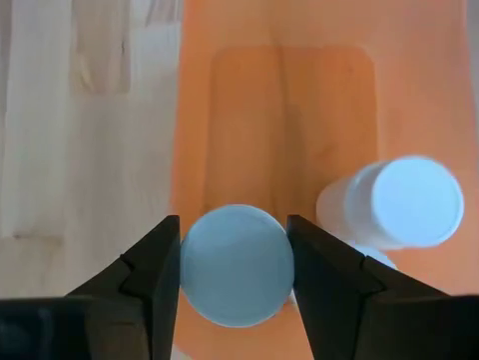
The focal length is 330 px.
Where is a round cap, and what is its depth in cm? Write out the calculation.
Pixel: (237, 256)
Endpoints: (237, 205), (237, 326)
Size in pixels = 326 − 205 = 121 px
Physical size ≈ 3.5 cm
Depth = focal length × physical size ÷ size in pixels = 330 × 3.5 ÷ 121 = 9.5 cm
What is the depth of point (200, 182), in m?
0.205
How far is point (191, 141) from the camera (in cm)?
21.0
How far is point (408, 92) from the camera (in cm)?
20.7
